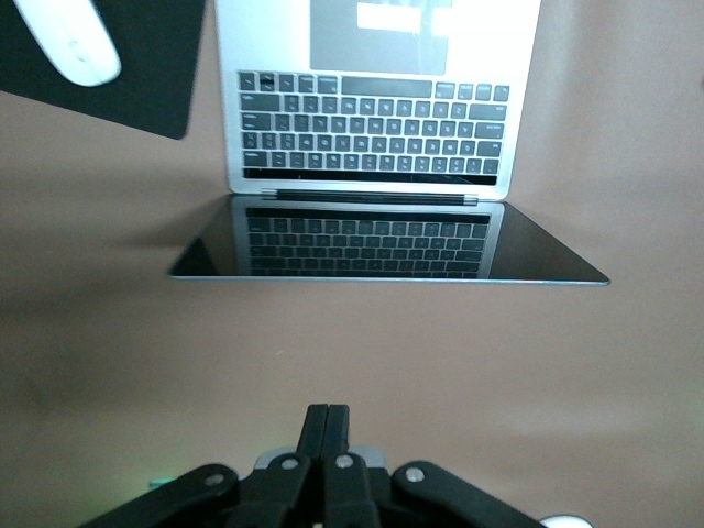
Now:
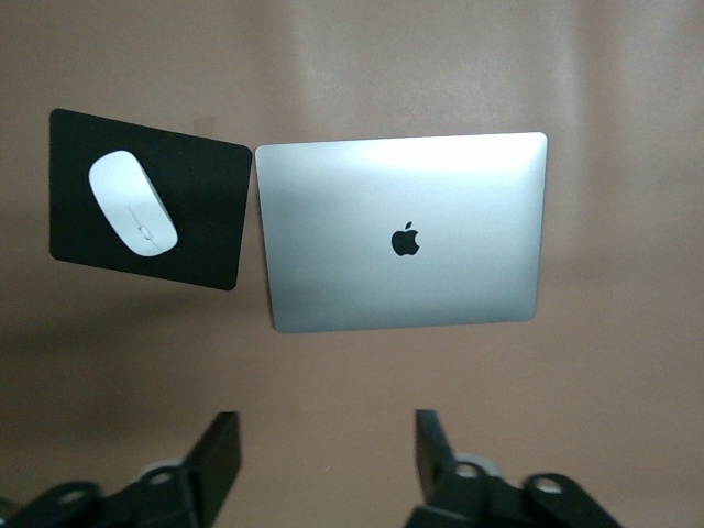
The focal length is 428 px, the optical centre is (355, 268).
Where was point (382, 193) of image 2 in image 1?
[356, 33]
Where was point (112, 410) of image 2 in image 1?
[44, 273]
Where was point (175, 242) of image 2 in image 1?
[116, 72]
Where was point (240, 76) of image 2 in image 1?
out of view
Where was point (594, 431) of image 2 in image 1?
[554, 326]
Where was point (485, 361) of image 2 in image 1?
hidden
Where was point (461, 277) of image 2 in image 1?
[435, 143]
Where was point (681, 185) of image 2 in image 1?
[674, 57]
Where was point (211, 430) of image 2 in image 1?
on the gripper
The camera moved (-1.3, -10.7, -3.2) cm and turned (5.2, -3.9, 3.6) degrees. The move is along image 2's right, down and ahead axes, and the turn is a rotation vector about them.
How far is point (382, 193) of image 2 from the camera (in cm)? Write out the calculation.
Match in image 1: (356, 33)
Lens distortion: small
Without the rotation = (356, 33) rotated by (-5.2, 3.9, -3.6) degrees = (372, 80)
Parallax in y = 80 − 193 = -113 px
Pixels from centre = 80 − 268 = -188 px
Depth = (focal length × move down − pixels from centre × move ahead) ÷ parallax = (428 × (-10.7) − (-188) × (-3.2)) ÷ (-113) = (-4579.6 − 601.6) ÷ (-113) = -5181.2 ÷ (-113) = 45.9 cm
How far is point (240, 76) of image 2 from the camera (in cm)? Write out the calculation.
Match in image 1: out of view, so can't triangulate
Depth by eye ≈ 42.1 cm
